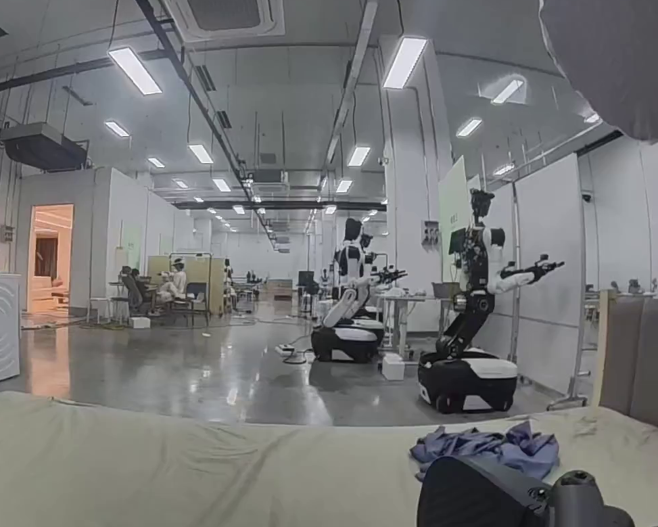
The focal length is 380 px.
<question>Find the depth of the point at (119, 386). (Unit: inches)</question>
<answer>~103 in</answer>
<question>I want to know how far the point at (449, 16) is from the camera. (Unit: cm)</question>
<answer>~553 cm</answer>
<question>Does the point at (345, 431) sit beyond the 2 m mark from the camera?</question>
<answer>No</answer>
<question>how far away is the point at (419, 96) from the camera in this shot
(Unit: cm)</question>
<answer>~649 cm</answer>
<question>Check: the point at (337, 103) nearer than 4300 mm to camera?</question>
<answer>No</answer>
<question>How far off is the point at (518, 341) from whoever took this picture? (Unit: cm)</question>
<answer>~343 cm</answer>
